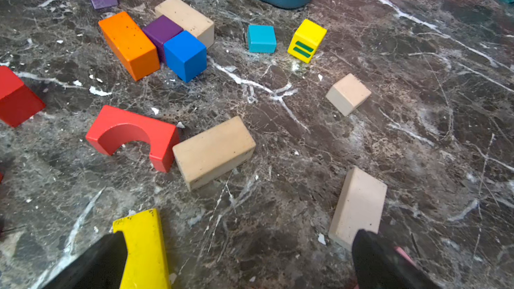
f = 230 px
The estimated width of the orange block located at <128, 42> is 33 mm.
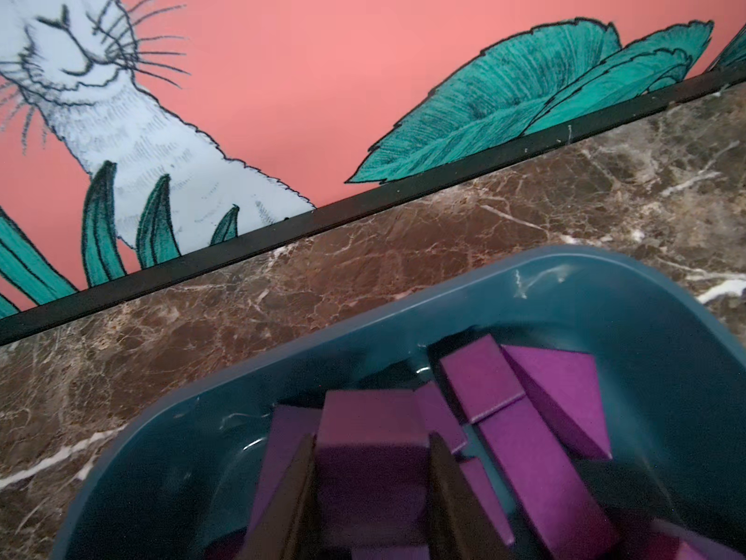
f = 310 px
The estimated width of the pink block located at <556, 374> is 29 mm.
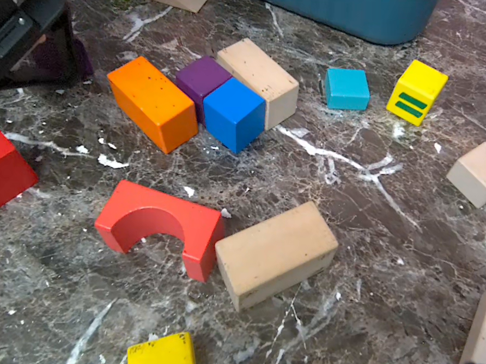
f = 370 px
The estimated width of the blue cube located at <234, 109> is 43 mm.
